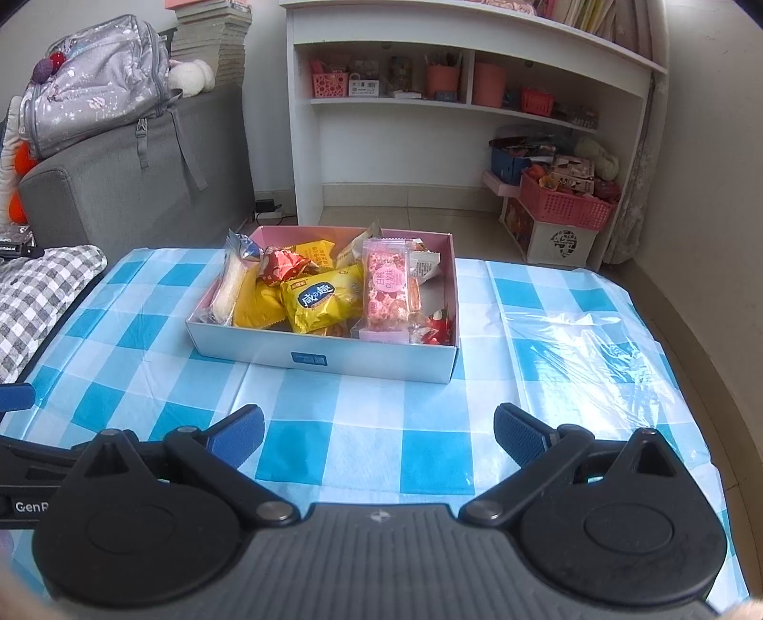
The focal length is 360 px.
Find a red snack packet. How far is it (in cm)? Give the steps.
Position in the image: (279, 265)
Edges: (282, 248), (290, 278)
Apparent span = √((290 - 282)² + (278 - 248)²) = 31 px
Real span ≈ 3.0 cm
Depth = focal length × real span / apparent span = 360 × 3.0 / 31 = 34.8 cm
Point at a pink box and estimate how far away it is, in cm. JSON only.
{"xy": [324, 354], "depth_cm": 30.1}
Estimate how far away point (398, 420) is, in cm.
28.2
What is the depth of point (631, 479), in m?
0.056
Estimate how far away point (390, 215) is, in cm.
127.8
